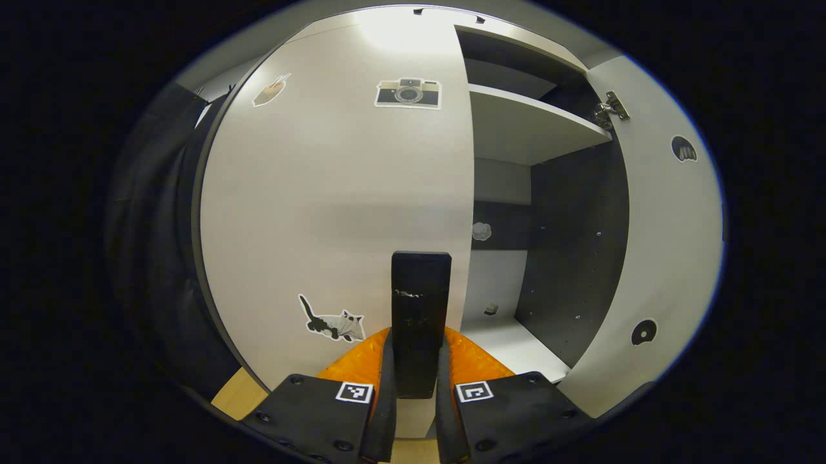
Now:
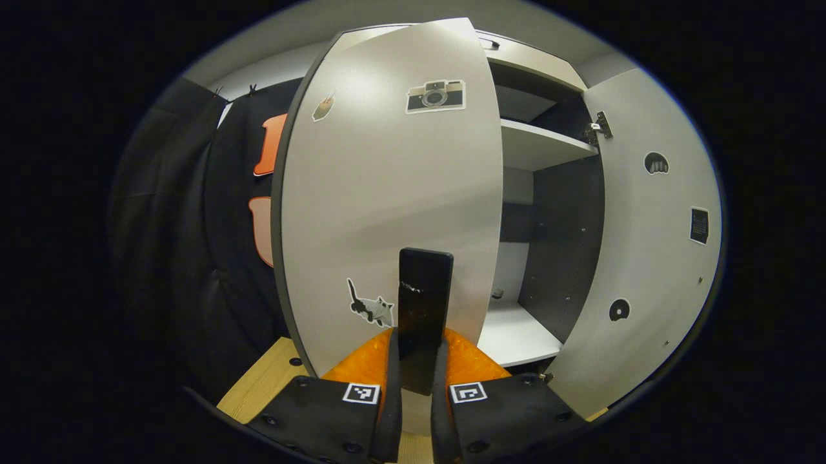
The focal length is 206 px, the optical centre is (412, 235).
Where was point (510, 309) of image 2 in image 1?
[506, 327]
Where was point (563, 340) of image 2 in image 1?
[571, 364]
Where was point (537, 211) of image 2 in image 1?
[536, 212]
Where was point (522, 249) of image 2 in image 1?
[519, 257]
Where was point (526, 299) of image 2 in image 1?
[524, 315]
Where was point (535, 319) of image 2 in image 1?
[537, 338]
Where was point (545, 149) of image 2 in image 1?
[550, 133]
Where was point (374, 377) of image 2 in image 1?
on the gripper
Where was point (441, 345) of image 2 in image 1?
on the gripper
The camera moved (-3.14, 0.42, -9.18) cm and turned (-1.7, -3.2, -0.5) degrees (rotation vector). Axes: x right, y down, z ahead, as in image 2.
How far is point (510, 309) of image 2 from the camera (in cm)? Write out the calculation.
Same point in image 1: (506, 327)
Lens distortion: too large to triangulate
Depth by eye ≈ 49.6 cm
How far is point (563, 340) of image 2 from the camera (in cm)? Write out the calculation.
Same point in image 1: (571, 364)
Lens distortion: too large to triangulate
Depth by eye ≈ 29.7 cm
